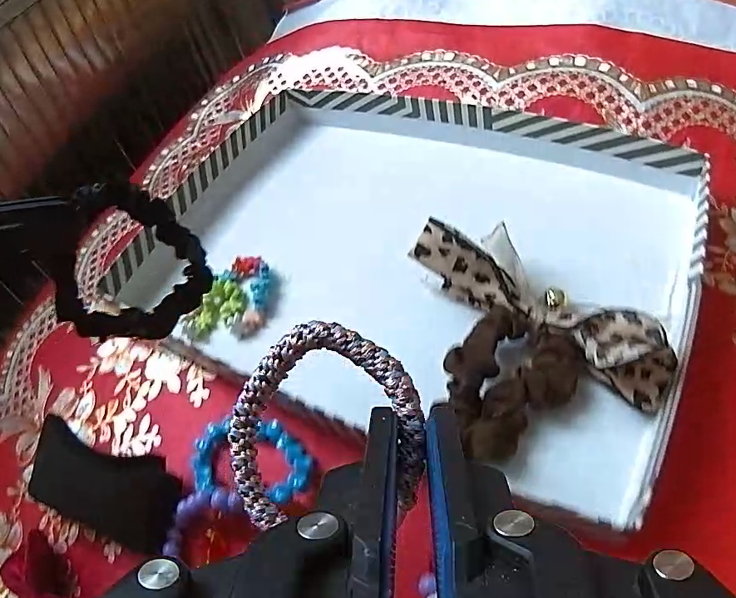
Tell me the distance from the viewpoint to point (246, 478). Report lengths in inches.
4.9 inches
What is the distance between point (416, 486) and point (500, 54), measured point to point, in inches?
13.9 inches
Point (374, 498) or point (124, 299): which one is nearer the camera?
point (374, 498)
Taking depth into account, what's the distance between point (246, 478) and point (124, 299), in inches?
9.5 inches
